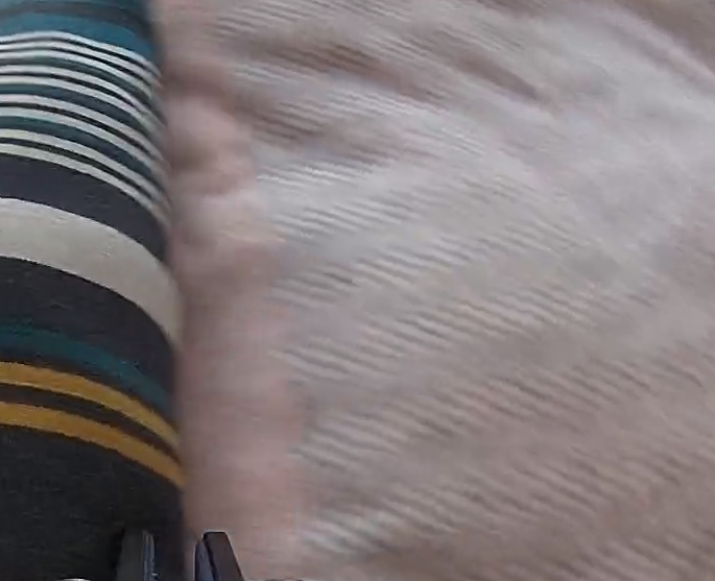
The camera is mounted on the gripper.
Where along the depth axis is the spot at pixel <650, 517>, counting from the camera in mm?
203 millimeters.
Where along the depth axis is the spot at pixel <561, 565>, counting from the camera in mm?
195 millimeters.
Where along the depth axis is the spot at pixel <613, 245>, counting from the camera in mm?
241 millimeters.
Where along the depth axis is the spot at pixel <654, 521>, counting from the camera in mm?
203 millimeters.
